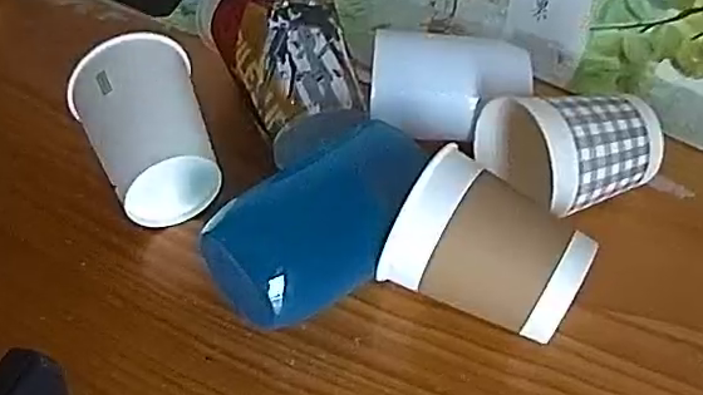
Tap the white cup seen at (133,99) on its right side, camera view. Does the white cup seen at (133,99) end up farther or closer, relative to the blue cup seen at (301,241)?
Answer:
Farther
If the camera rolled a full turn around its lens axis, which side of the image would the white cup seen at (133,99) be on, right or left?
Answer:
Left
